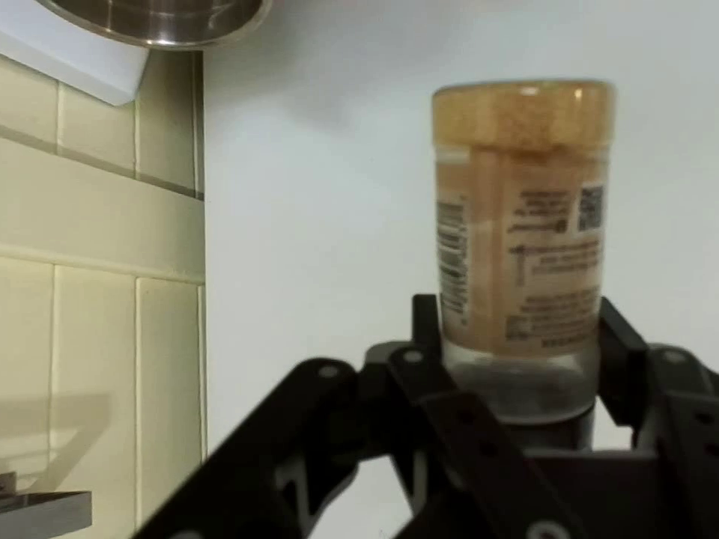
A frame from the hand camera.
* **the spice bottle longest dimension:** 8 cm
* **the spice bottle width (real):** 4 cm
* **the spice bottle camera depth:** 12 cm
